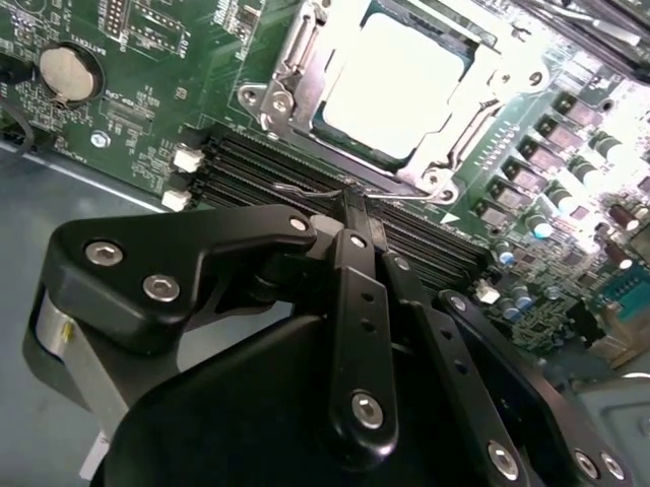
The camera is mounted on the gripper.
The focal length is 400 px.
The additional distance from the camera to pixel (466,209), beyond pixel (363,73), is 4 cm.
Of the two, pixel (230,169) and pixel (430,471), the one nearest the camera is pixel (430,471).
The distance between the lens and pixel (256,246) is 10 cm.
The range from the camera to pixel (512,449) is 7 cm.
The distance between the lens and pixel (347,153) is 17 cm.
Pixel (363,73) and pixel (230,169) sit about 7 cm from each other.
